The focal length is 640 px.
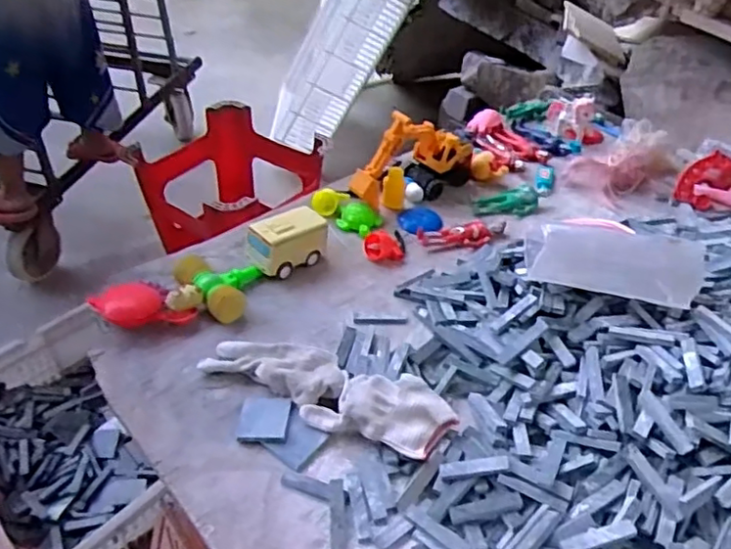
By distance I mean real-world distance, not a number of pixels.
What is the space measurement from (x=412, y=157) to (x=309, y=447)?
503 millimetres

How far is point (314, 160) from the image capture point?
134.5 centimetres

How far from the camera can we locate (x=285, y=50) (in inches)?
82.06

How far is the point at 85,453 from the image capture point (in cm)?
94.9

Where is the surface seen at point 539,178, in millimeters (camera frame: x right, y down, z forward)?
(269, -148, 979)

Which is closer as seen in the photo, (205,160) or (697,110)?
(697,110)

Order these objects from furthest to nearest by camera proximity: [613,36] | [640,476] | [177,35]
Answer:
[177,35] → [613,36] → [640,476]

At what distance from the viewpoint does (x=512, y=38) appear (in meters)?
1.362

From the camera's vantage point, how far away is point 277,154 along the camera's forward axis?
4.520 feet

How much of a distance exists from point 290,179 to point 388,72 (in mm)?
609

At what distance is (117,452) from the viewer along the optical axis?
0.968m

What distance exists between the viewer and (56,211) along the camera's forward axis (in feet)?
3.629

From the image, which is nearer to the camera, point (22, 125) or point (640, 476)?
point (640, 476)

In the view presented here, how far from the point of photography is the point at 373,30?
1.413 metres

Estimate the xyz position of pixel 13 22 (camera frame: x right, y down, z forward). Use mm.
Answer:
(-463, -331, 850)

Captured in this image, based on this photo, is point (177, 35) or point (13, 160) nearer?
point (13, 160)

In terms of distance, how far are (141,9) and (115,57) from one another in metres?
0.125

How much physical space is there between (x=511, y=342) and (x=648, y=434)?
6.52 inches

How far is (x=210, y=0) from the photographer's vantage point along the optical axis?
1.954 m

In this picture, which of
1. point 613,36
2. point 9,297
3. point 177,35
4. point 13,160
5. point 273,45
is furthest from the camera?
point 273,45

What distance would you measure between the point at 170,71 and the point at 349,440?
1.086 metres

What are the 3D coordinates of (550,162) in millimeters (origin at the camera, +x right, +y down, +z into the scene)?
(294, -177, 1006)

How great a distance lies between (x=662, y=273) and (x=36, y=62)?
0.884m
